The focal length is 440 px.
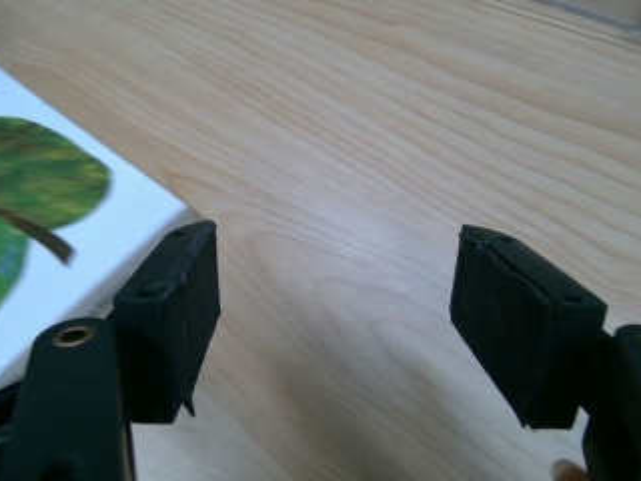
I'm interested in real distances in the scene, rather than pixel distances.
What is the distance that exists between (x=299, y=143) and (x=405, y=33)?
0.082 meters

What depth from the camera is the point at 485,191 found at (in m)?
0.154

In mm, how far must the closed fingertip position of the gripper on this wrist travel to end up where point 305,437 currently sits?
46

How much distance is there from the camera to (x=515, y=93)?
0.178 m

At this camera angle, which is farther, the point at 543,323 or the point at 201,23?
the point at 201,23

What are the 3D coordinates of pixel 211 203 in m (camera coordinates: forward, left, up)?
(0.159, 0.040, 0.014)

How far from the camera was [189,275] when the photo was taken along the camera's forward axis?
3.03 inches

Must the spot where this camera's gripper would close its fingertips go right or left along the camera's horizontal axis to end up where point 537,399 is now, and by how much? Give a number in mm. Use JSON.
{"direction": "right", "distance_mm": 31}

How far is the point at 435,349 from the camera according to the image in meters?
0.125

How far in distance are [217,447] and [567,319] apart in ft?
0.302

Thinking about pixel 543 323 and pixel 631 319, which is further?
pixel 631 319

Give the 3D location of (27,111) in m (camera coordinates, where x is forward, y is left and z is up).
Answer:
(0.176, 0.123, 0.054)

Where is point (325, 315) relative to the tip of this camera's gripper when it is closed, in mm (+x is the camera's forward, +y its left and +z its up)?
(20, 2, -16)

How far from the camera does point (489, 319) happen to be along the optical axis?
8.2cm

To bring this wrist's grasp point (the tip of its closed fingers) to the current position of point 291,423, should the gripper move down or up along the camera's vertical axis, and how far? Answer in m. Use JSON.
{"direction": "down", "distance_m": 0.043}

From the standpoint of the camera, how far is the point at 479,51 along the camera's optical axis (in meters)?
0.193

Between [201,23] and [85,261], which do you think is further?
[201,23]

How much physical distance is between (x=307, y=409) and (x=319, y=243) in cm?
5.3

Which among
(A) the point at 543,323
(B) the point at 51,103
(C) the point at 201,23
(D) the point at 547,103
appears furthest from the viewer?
(C) the point at 201,23

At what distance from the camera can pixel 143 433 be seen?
0.118 metres

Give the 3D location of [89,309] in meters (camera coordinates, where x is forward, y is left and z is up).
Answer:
(0.131, 0.072, -0.021)

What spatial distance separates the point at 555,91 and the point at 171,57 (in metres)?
0.172

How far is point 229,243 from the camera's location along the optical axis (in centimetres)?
14.9

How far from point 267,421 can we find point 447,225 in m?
0.084

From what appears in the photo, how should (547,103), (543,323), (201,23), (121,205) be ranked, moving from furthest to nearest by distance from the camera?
1. (201,23)
2. (547,103)
3. (121,205)
4. (543,323)

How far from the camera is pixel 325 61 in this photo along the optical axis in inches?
7.78

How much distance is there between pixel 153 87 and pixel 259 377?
0.145 m
